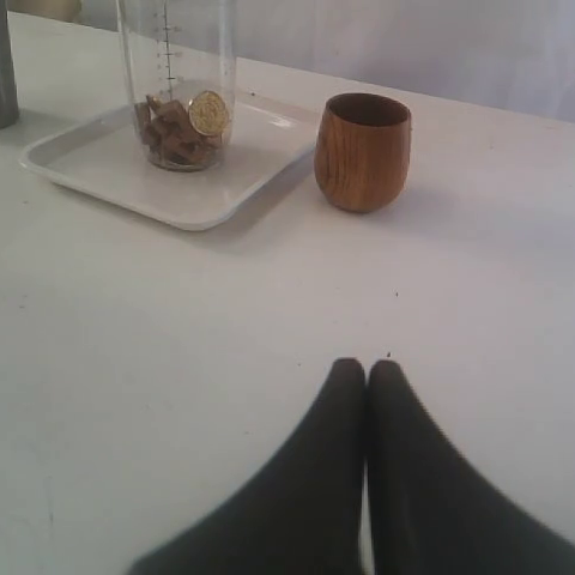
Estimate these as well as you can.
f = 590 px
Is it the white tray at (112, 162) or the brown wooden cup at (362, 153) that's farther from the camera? The white tray.
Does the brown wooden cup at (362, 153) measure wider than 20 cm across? No.
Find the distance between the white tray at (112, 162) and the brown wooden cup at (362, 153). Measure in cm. 22.0 cm.
